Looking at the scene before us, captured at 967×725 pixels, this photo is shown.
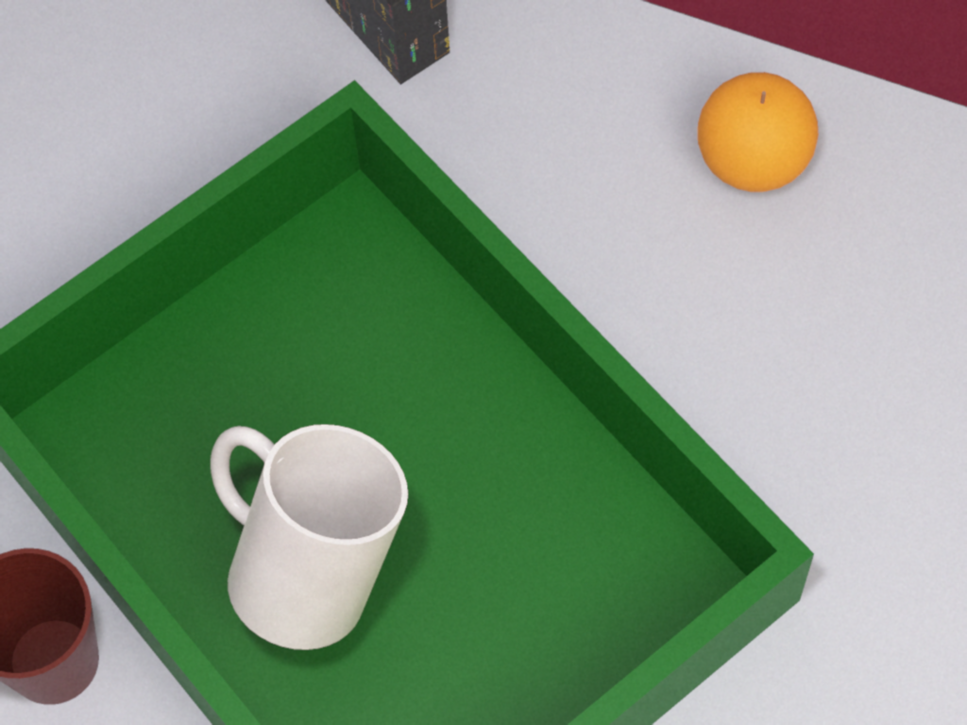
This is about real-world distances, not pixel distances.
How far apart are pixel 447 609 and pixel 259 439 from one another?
178 millimetres

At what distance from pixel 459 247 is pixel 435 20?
6.31 inches

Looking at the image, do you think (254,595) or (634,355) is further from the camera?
(634,355)

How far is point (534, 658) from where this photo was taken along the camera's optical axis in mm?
1239

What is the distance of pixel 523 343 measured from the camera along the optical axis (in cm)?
132.5

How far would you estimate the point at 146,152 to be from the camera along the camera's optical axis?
4.575 ft

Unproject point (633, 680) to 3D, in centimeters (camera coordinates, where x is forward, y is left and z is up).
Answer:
(115.7, -7.9, -16.7)

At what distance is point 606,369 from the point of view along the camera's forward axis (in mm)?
1236

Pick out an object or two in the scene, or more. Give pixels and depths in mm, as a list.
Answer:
- mug (326, 499): 1189 mm

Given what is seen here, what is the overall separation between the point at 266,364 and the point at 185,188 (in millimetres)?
138

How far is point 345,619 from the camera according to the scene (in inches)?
45.82

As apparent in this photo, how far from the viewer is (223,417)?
130.9 centimetres

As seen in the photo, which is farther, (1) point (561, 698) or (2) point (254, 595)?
(1) point (561, 698)

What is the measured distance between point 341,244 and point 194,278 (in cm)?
9.3

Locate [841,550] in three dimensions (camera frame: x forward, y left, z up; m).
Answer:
(1.265, -0.206, -0.108)

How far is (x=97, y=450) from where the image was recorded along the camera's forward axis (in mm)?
1302

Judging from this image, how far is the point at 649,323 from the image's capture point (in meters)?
1.332
